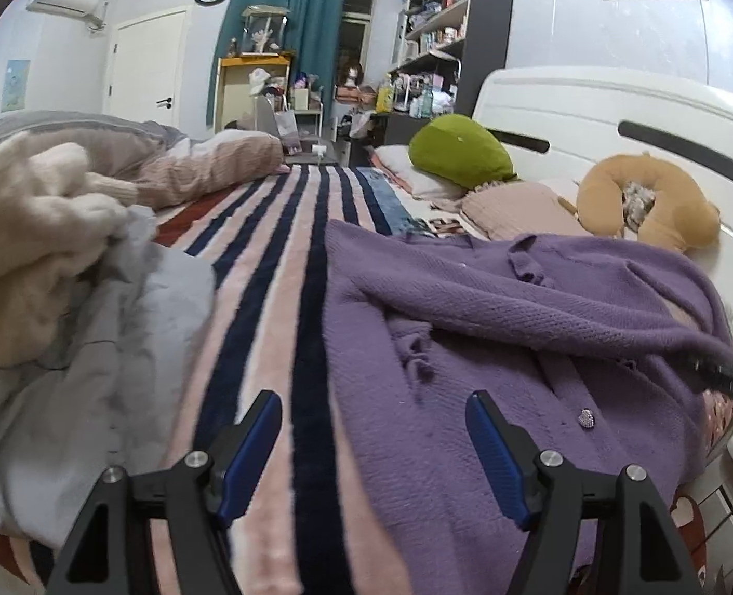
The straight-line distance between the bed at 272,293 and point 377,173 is 102.4 cm.
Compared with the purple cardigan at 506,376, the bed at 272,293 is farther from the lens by 11.5 cm.
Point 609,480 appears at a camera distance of 6.0 cm.
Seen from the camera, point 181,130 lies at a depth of 244.1 cm.
